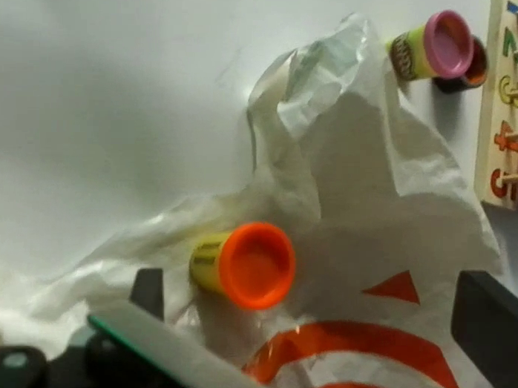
> In this image, is the container narrower than 28 mm? Reply YES or NO.
NO.
> Estimate the distance between the camera and the bag. Answer in a sentence.
Relative to the camera, the bag sits at a depth of 371 mm.
> Estimate how far from the lens the container is. Answer in a sentence.
The camera is separated from the container by 320 mm.
